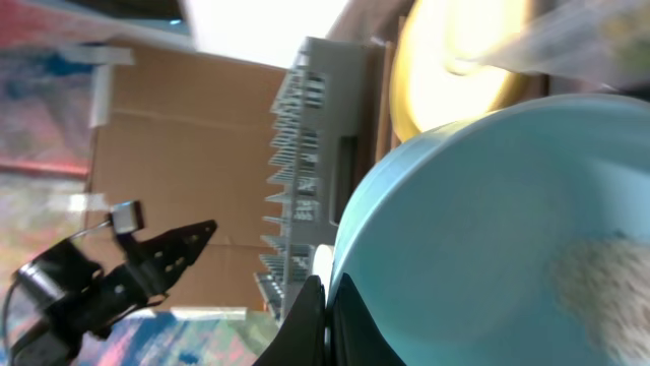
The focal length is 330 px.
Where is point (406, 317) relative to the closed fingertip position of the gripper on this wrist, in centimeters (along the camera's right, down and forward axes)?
(3.6, 2.3, 4.4)

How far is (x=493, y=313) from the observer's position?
144mm

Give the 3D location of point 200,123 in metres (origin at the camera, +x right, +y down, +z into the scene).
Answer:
(-0.381, -0.181, 1.032)

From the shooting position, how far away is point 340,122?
1.802ft

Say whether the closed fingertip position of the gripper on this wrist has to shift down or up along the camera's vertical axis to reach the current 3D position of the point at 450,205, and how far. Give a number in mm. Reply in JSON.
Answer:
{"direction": "up", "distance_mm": 25}

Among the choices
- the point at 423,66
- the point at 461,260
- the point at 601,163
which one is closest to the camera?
the point at 601,163

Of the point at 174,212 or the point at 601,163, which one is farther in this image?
the point at 174,212

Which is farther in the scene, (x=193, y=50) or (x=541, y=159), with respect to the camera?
(x=193, y=50)

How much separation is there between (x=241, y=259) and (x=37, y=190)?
0.607 metres

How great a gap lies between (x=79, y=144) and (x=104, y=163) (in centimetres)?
8.4

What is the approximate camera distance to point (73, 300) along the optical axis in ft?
1.376

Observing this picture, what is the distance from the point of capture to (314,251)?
520 millimetres

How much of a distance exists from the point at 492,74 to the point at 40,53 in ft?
3.940

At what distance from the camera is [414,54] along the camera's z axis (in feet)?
1.219

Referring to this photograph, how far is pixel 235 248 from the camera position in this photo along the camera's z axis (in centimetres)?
105.3

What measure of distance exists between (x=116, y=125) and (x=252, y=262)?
1.922ft

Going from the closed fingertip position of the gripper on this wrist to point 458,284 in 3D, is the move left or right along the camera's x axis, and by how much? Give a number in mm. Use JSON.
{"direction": "right", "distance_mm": 59}

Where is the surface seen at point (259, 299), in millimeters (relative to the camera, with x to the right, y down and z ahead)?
(-204, 386, 1076)

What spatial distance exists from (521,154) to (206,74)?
1.078 metres

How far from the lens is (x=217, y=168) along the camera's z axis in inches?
40.92

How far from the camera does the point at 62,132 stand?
94.3 cm

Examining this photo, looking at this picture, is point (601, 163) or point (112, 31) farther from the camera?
point (112, 31)

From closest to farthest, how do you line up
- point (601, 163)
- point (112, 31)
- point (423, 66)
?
1. point (601, 163)
2. point (423, 66)
3. point (112, 31)

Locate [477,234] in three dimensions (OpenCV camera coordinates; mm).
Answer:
(64, 22, 135)

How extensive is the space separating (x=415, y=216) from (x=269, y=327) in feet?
3.597

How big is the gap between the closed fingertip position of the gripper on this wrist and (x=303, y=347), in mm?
38

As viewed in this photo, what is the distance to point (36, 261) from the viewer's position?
39.8cm
